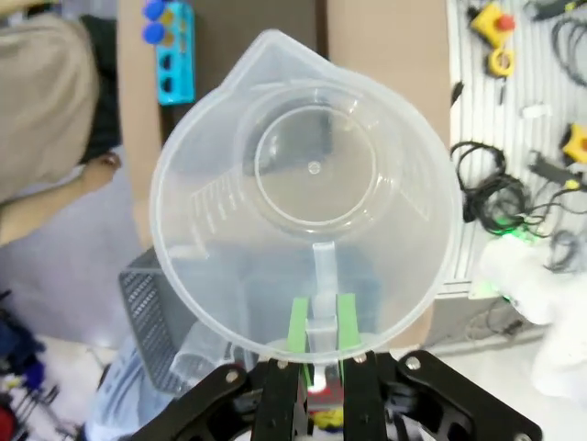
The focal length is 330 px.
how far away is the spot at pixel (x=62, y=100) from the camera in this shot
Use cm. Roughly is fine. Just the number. 50
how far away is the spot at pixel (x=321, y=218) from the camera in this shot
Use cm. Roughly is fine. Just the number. 21
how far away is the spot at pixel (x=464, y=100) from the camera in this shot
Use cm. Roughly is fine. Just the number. 63
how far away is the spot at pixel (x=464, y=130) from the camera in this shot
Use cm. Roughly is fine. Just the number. 65
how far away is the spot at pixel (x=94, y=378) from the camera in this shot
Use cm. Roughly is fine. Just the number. 210
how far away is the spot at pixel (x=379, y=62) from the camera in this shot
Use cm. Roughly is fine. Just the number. 50
